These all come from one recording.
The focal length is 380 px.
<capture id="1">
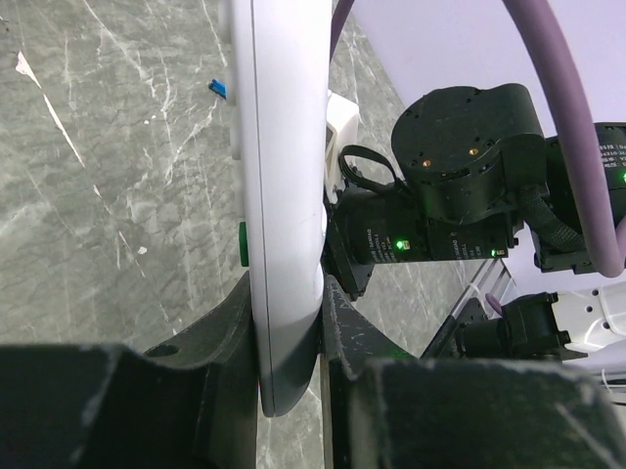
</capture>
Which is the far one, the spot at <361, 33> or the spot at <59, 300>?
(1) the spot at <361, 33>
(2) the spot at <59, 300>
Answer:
(1)
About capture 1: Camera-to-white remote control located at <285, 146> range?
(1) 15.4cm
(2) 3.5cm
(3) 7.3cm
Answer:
(3)
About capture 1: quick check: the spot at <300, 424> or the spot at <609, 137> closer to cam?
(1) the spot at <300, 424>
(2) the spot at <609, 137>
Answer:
(2)
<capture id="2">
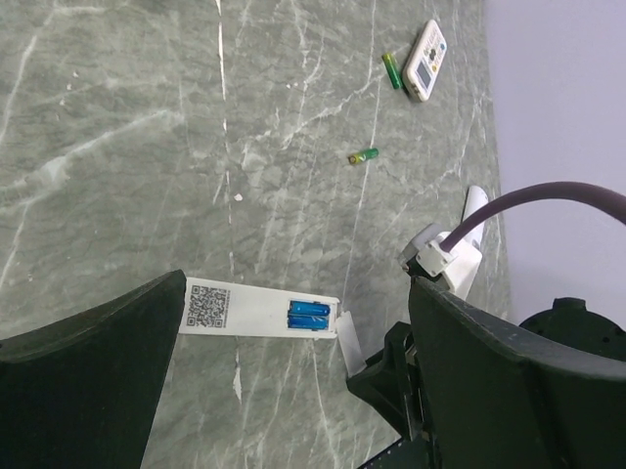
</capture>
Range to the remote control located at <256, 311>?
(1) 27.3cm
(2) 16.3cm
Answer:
(1)
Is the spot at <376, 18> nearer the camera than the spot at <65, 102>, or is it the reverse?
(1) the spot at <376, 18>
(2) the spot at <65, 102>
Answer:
(2)
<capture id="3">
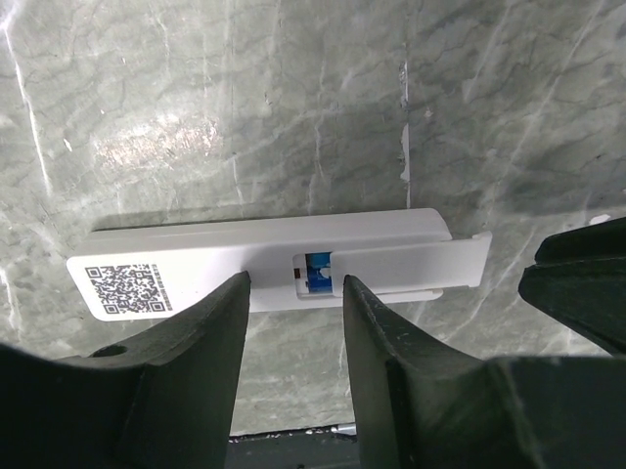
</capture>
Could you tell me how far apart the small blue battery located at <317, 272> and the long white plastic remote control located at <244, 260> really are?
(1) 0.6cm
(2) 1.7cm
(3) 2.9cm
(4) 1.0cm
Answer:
(3)
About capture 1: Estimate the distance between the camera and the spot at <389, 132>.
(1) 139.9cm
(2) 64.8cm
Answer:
(2)
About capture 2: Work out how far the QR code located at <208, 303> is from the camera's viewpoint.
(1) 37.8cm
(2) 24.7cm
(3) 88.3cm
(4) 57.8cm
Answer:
(2)
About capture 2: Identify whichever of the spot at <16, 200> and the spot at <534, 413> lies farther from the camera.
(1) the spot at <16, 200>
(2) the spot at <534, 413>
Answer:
(1)
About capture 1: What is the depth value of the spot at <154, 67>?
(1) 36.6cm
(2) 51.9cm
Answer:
(1)
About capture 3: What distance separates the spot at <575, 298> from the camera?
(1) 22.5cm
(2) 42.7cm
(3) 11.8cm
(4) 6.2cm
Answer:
(3)
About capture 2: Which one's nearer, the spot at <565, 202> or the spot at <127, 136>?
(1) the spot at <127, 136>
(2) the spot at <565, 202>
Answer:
(1)
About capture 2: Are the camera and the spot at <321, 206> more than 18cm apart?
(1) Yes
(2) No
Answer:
(1)
